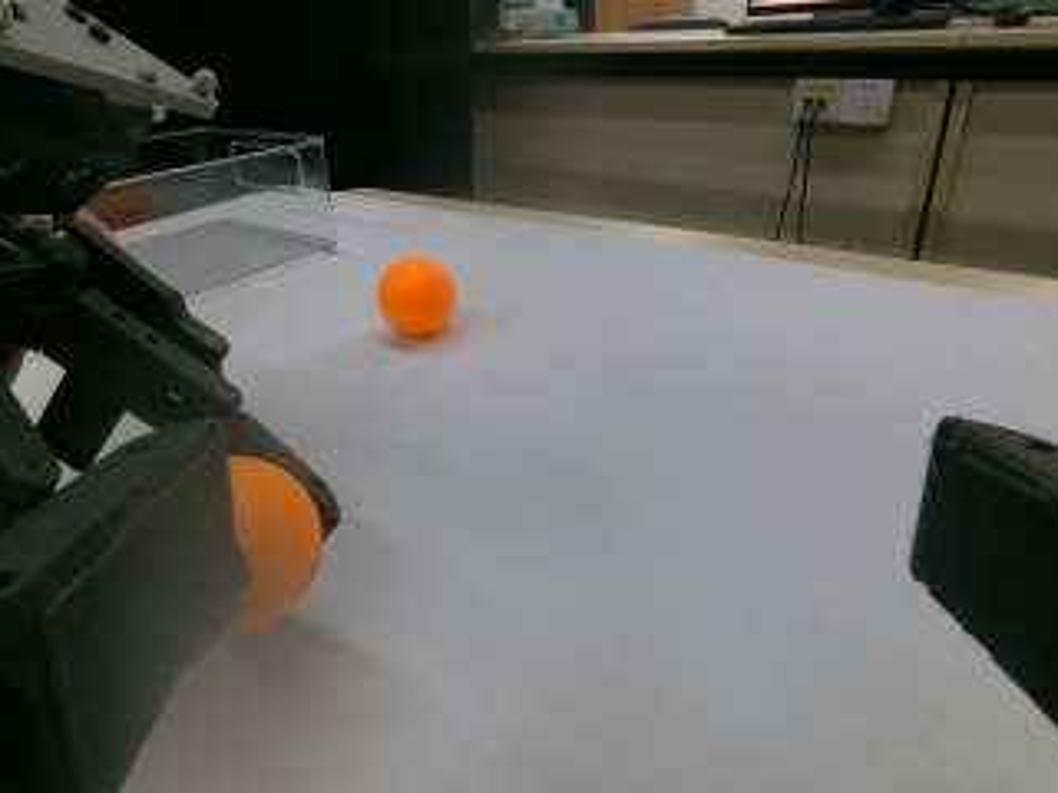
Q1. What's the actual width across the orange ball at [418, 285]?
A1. 1.5 inches

